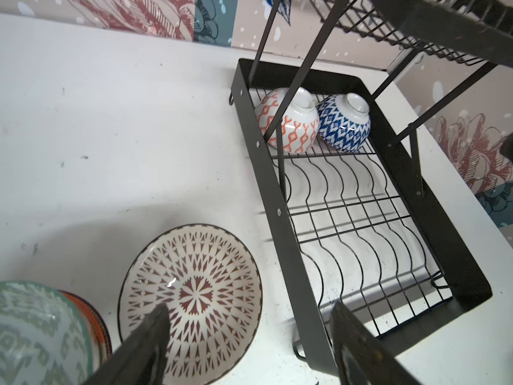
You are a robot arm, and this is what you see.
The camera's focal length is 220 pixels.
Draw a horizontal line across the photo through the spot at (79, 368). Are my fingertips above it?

Yes

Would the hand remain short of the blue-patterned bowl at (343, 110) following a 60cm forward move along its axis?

No

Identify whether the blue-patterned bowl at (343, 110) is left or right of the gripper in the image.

Right

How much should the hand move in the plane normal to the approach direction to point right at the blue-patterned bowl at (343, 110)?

16.3cm right, 3.2cm up

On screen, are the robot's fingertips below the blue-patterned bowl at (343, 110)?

Yes

